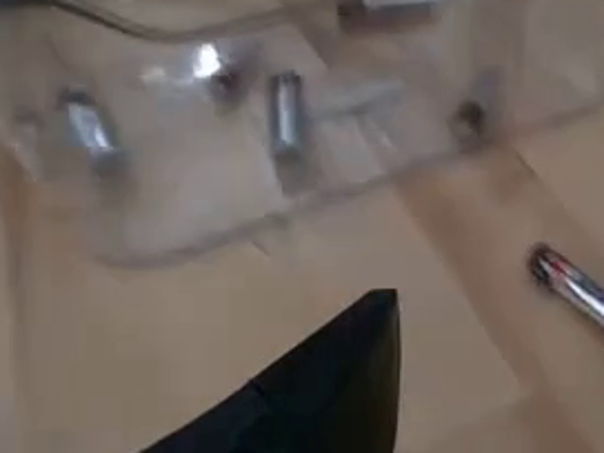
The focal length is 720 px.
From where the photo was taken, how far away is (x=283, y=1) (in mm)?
387

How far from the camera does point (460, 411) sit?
19.8 cm

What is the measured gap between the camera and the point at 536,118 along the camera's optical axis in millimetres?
283

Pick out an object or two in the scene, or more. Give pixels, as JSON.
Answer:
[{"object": "clear tray", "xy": [154, 225]}]

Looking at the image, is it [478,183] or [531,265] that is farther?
[478,183]

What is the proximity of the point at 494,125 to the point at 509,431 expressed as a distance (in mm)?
135

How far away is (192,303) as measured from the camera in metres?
0.244

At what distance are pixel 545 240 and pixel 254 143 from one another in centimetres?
12.5

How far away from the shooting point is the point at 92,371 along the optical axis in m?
0.232

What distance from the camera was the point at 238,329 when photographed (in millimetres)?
233

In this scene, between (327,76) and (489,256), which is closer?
(489,256)

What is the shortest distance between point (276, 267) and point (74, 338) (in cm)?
6.5

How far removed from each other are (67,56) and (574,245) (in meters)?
0.164

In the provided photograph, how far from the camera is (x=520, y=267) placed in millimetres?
230

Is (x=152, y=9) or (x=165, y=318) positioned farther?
(x=152, y=9)

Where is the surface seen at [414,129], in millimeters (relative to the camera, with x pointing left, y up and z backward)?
(-46, 39, -290)

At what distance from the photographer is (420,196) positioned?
0.263 metres

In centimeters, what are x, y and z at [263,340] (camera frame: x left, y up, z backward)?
(1.1, -3.5, -22.9)
